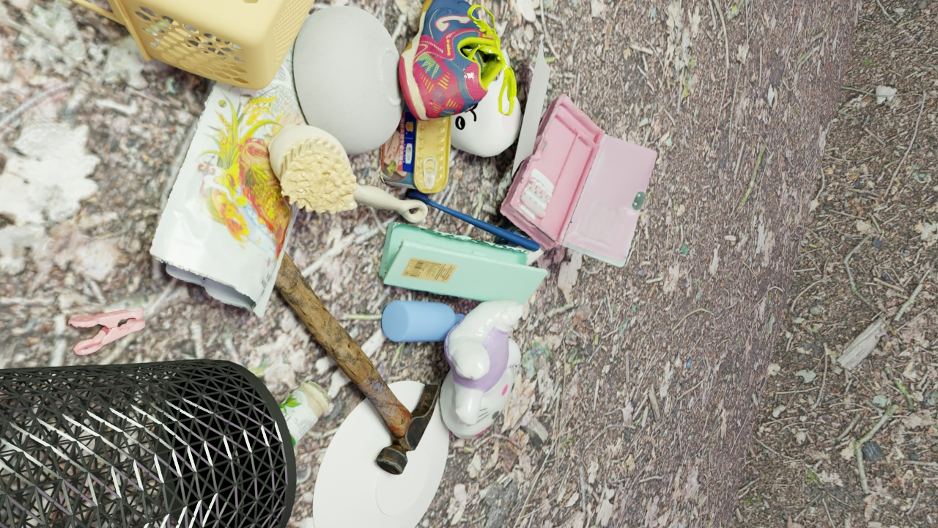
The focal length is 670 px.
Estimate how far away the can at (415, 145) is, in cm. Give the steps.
Endpoints: (404, 107), (404, 187)
Physical size ≈ 8.7 cm
Size in pixels = 187 - 107 = 80 px
Distance = focal length · physical size / size in pixels = 670 · 8.7 / 80 = 72.9 cm
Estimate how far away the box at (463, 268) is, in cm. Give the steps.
Endpoints: (383, 251), (541, 283)
Physical size ≈ 18.6 cm
Size in pixels = √((541 - 383)² + (283 - 251)²) = 161 px
Distance = focal length · physical size / size in pixels = 670 · 18.6 / 161 = 77.4 cm
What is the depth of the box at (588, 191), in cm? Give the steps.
Endpoints: (601, 128), (542, 247)
Physical size ≈ 18.0 cm
Size in pixels = √((601 - 542)² + (247 - 128)²) = 133 px
Distance = focal length · physical size / size in pixels = 670 · 18.0 / 133 = 90.7 cm
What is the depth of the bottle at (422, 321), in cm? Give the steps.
Endpoints: (381, 316), (463, 316)
Physical size ≈ 10.0 cm
Size in pixels = 463 - 381 = 82 px
Distance = focal length · physical size / size in pixels = 670 · 10.0 / 82 = 81.7 cm
